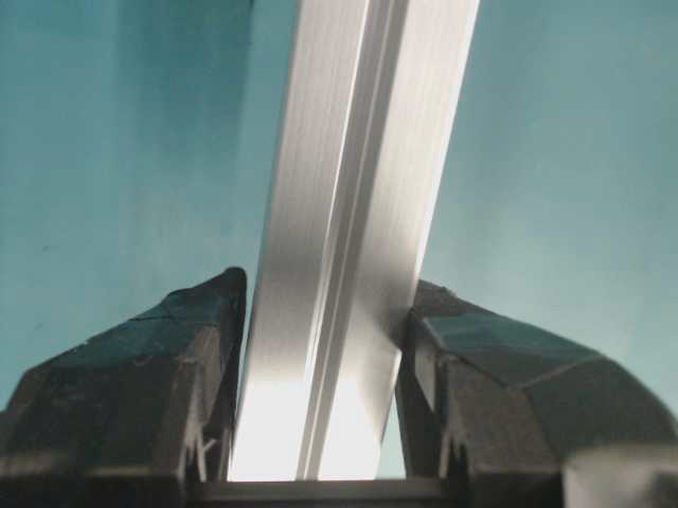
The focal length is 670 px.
How far off is pixel (x=529, y=199) from whoever took this picture?
(1) 0.581 m
(2) 0.308 m
-> 2
From where this photo was taken, how far away is pixel (x=242, y=119)?
(1) 0.291 m
(2) 0.175 m
(3) 0.485 m
-> 1
For this image, determine the depth of pixel (x=660, y=189).
(1) 0.308 m
(2) 0.194 m
(3) 0.122 m
(4) 0.490 m
-> 1
